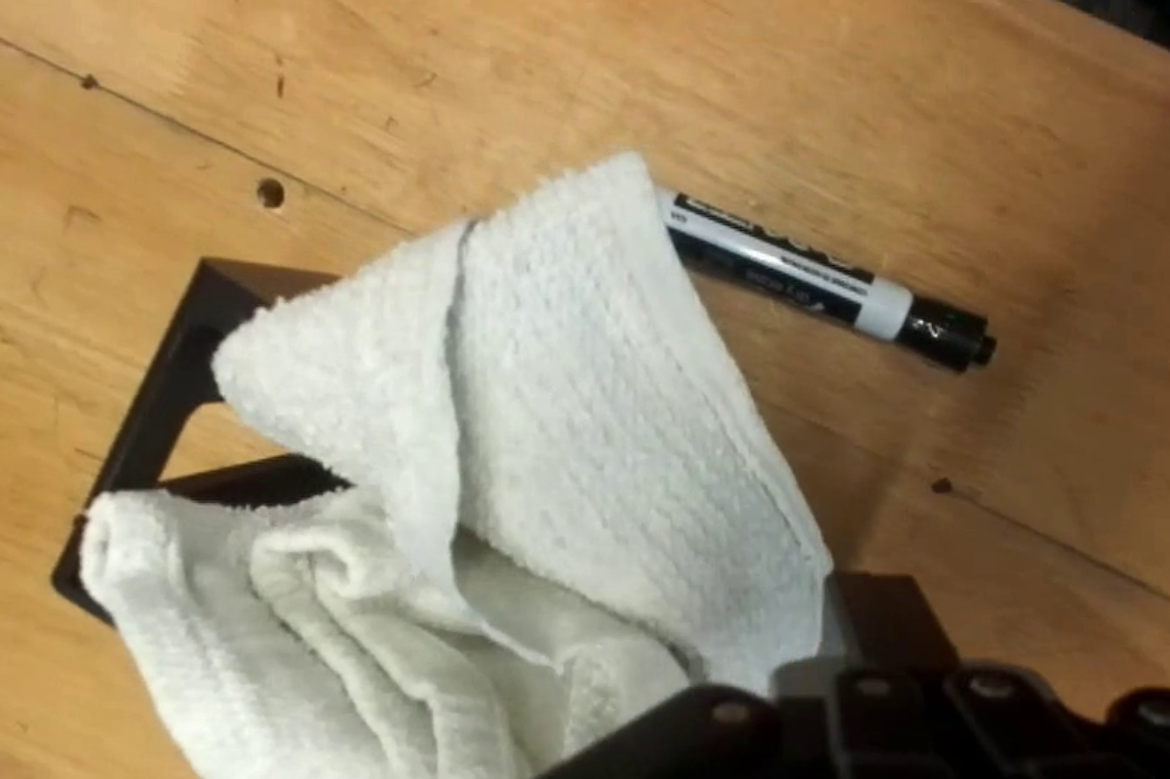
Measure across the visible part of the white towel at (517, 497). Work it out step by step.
Real span ≈ 13.2 cm
Endpoints: (143, 676), (745, 390)
Apparent span = √((745 - 143)² + (676 - 390)²) = 666 px
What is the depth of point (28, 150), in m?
0.341
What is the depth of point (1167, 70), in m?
0.301
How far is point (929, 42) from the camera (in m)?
0.307
